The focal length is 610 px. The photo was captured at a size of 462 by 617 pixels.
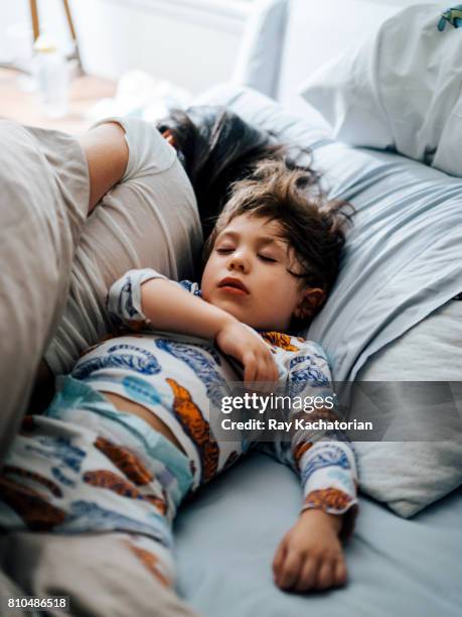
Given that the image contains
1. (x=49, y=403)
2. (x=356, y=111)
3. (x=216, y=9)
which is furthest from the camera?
(x=216, y=9)

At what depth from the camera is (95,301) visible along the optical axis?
0.87 m

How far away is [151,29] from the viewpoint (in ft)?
8.33

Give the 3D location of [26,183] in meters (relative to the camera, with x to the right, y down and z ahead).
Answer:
(-0.23, -0.14, 0.70)

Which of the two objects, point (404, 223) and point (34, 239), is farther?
point (404, 223)

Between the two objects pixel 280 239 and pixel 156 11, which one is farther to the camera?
pixel 156 11

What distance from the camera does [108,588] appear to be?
54cm

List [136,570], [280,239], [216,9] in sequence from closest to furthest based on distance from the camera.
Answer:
[136,570]
[280,239]
[216,9]

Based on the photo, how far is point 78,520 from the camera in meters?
0.60

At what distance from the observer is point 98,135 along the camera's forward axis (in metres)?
0.94

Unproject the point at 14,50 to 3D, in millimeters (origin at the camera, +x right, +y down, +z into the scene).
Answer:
(-970, -1153, 2719)

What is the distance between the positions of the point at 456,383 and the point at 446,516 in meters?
0.17

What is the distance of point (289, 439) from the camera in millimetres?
833

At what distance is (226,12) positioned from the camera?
222 centimetres

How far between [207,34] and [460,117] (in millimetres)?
1547

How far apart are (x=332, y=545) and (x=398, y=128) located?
0.81m

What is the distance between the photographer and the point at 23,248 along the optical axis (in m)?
0.64

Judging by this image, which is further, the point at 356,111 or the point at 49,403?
the point at 356,111

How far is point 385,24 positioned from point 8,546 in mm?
1103

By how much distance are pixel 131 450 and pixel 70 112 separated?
6.81 feet

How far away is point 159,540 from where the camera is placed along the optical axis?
2.06 ft

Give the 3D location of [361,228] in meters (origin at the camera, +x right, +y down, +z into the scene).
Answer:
(0.23, -0.14, 1.05)

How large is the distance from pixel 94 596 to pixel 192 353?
362 mm
